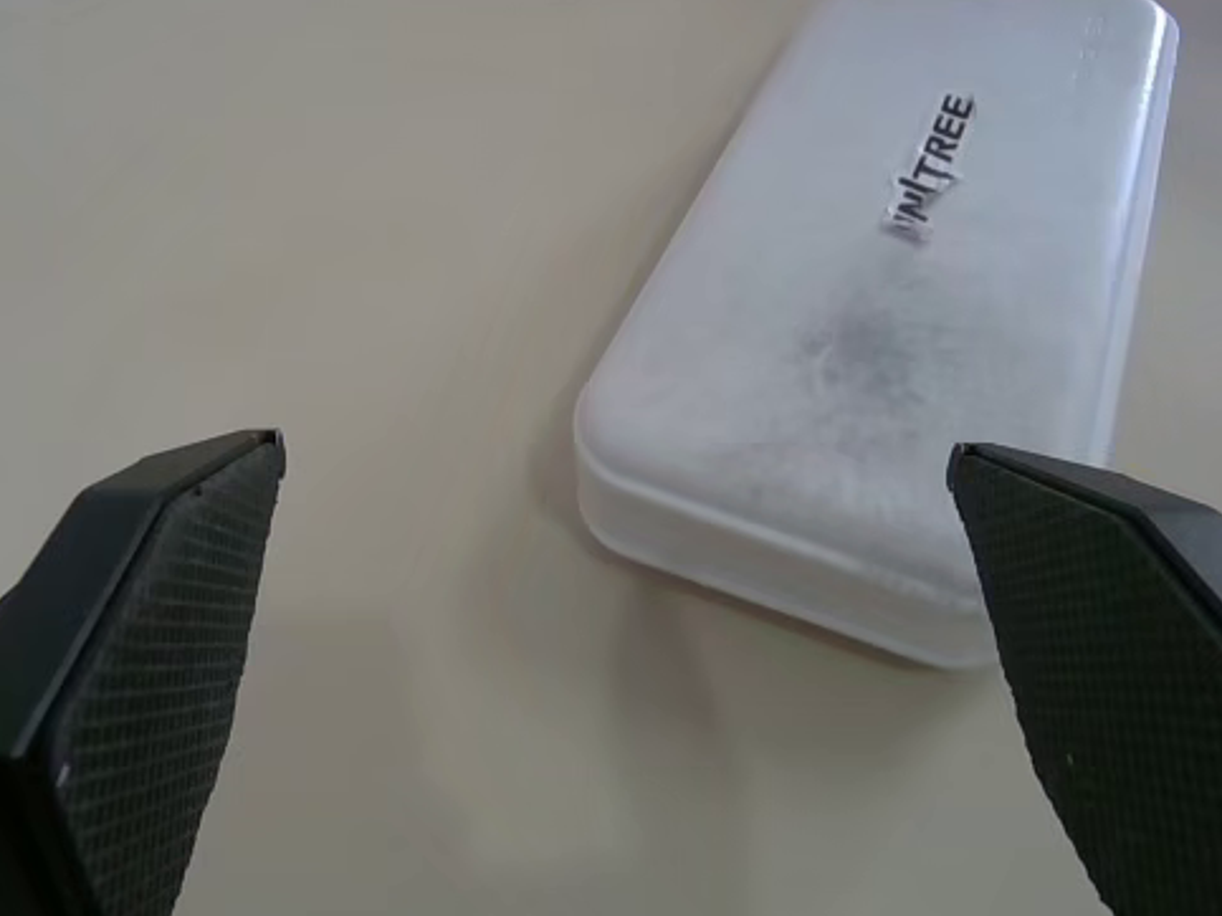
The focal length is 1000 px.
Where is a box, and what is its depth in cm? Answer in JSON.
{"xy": [891, 315], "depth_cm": 15.2}
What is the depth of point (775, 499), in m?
0.14
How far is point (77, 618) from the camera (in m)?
0.06
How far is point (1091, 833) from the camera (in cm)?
7.6
